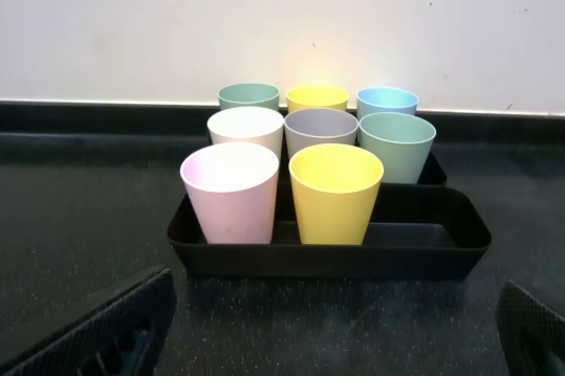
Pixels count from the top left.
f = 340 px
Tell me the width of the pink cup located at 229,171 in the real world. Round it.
I'd say 6 cm.

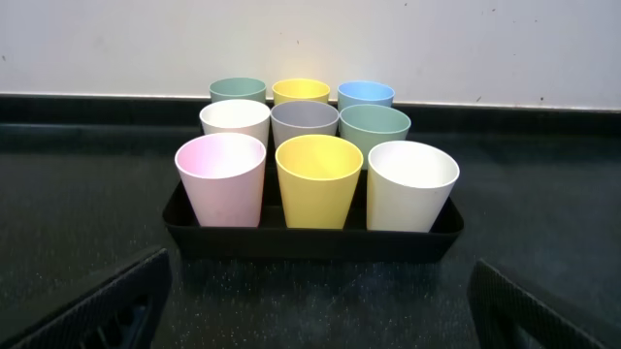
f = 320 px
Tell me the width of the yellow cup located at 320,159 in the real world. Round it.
I'd say 6 cm.

